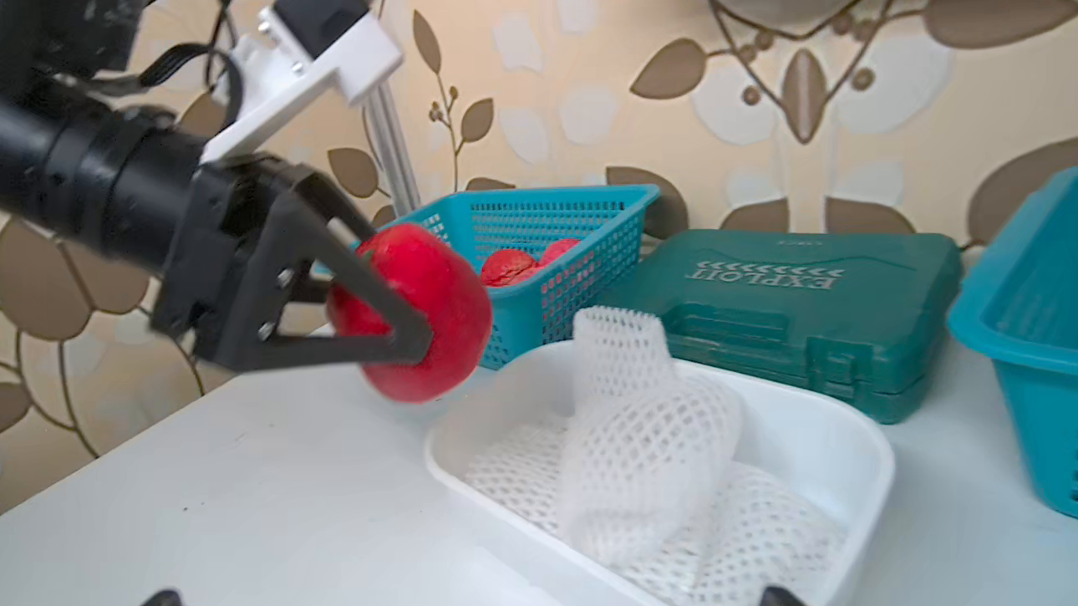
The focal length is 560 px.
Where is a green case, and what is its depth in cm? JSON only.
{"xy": [819, 312], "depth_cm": 39.9}
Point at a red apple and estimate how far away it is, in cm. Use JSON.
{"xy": [418, 263], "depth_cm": 25.4}
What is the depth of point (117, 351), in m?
0.710
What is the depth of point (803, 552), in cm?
26.5
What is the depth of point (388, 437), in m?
0.513
